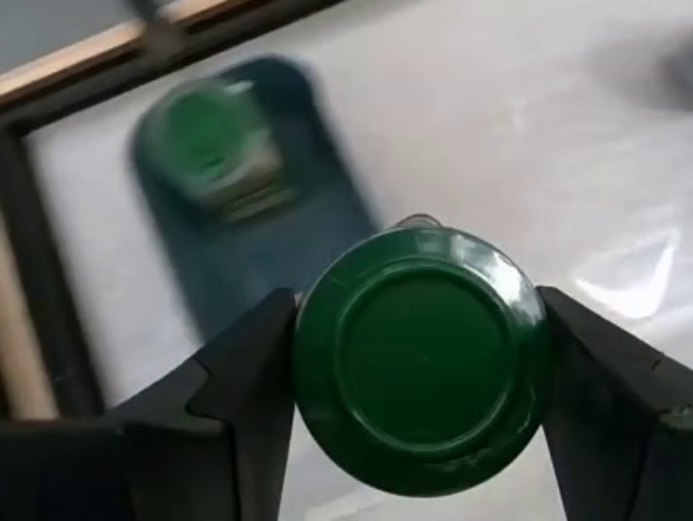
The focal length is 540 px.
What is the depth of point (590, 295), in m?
0.305
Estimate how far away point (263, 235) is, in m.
0.314
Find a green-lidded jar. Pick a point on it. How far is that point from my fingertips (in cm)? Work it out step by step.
Where the fingertips would meet: pixel (410, 319), depth ≈ 11.0 cm
Green-lidded jar: pixel (419, 357), depth ≈ 8.6 cm
Forward = object depth - fingertip depth = 8.6 - 11.0 = -2.4 cm
Right of the fingertips ≈ -0.1 cm
Down from the fingertips ≈ 0.2 cm
Total distance = √(forward² + right² + down²) = √((-2.4)² + (-0.1)² + 0.2²) = 2.4 cm
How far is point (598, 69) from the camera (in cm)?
32.2
